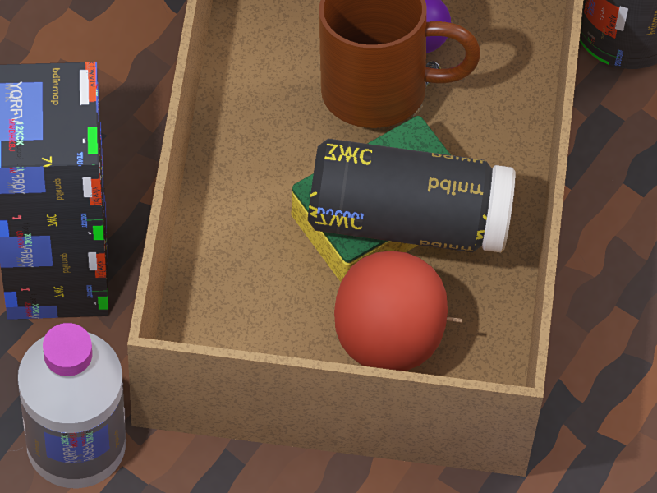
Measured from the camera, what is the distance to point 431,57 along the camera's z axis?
2.140 metres

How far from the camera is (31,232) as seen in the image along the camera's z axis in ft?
6.329

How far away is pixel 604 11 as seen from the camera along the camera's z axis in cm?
208.9

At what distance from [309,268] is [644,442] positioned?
0.254 metres

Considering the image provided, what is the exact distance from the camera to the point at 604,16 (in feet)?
6.866

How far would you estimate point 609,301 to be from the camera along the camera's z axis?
2056 mm

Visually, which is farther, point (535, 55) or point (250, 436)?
point (535, 55)

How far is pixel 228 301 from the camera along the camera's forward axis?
80.44 inches

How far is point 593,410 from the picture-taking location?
2018mm

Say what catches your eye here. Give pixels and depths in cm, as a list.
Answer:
- mug (383, 58): 201.7 cm
- jar (411, 196): 197.7 cm

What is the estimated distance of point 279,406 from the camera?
1946 millimetres

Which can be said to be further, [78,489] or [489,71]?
[489,71]

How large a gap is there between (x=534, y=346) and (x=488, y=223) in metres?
0.086

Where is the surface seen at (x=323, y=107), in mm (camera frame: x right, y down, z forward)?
(-3, -97, 2118)

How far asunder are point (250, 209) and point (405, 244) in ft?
0.363

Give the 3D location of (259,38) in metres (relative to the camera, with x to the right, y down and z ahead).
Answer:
(-0.048, -0.146, 2.142)

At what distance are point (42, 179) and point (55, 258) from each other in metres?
0.103
